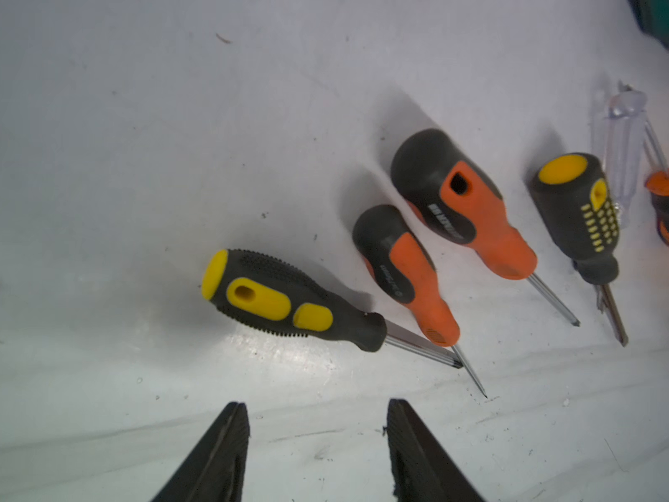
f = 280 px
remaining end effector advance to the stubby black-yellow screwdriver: 7.4 centimetres.
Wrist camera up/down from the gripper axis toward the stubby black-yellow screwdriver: Up.
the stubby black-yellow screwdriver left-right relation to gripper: Right.
